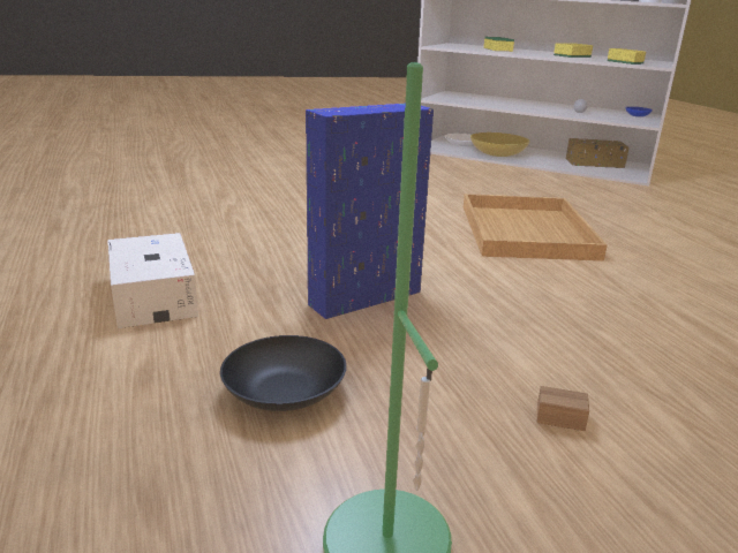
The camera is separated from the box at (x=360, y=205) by 95 centimetres.
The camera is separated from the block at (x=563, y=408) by 74 centimetres.
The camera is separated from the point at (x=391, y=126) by 93 centimetres.
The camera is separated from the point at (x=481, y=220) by 145 centimetres.
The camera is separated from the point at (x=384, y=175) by 95 centimetres.
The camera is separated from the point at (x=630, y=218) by 151 centimetres.
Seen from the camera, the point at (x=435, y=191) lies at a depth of 166 centimetres.
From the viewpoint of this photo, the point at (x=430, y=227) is 140 centimetres away.
